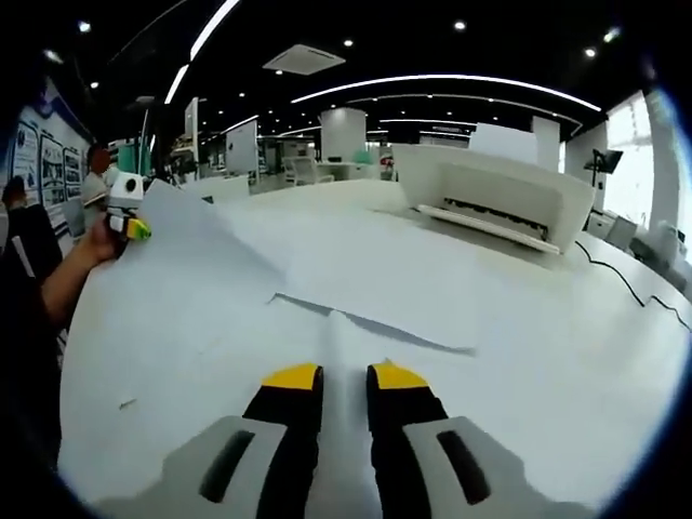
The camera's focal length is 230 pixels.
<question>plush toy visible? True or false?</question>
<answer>False</answer>
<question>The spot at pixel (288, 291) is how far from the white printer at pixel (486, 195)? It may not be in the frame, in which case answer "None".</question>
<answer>Best guess: 409 mm.</answer>
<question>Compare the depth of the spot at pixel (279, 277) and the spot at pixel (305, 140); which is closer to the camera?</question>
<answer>The spot at pixel (279, 277) is closer.</answer>
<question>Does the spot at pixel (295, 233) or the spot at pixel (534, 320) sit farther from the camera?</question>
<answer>It's the spot at pixel (295, 233).</answer>
